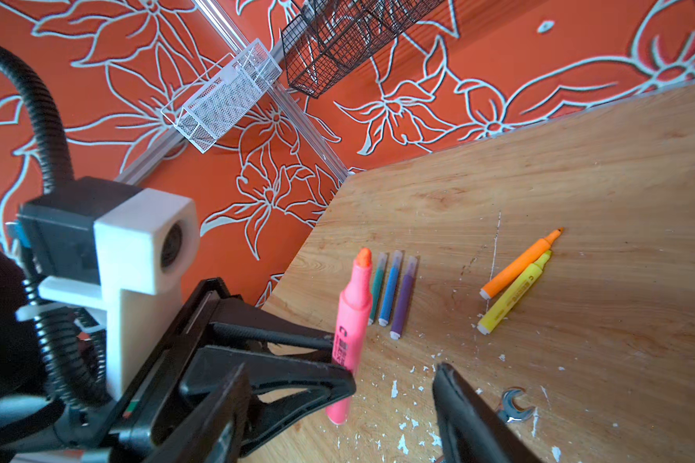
**Question:** Flicking between left and right images of a stereo camera here, which would appear to jump less: the yellow pen at (x=519, y=287) or the green pen at (x=383, y=255)?
**Answer:** the green pen

**Question:** Which way do you tap the yellow pen at (x=519, y=287), right or left in this view, to close the gap between it and the blue marker pen at (x=386, y=310)?
**Answer:** left

**Question:** Poking the yellow pen at (x=519, y=287) so it moves toward the image's vertical centre line: right or left side?
**Answer:** right

**Question:** If a rail moved the gripper sideways until it reached the green pen at (x=383, y=255), would it carry the gripper right or left in the camera image?
**Answer:** right

**Question:** Viewing the camera frame through a mirror by mistake, on which side of the gripper would the blue marker pen at (x=386, y=310) seem to be, left or right?
**Answer:** left

